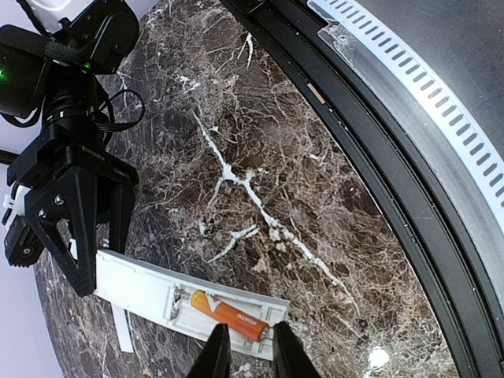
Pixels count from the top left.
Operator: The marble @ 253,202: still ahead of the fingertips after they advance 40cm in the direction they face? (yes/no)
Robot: No.
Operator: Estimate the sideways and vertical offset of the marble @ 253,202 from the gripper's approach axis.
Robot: 0.4cm right; 3.5cm down.
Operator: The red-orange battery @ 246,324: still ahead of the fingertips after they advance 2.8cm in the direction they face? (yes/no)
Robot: No.
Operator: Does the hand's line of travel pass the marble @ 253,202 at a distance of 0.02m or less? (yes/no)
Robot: No.
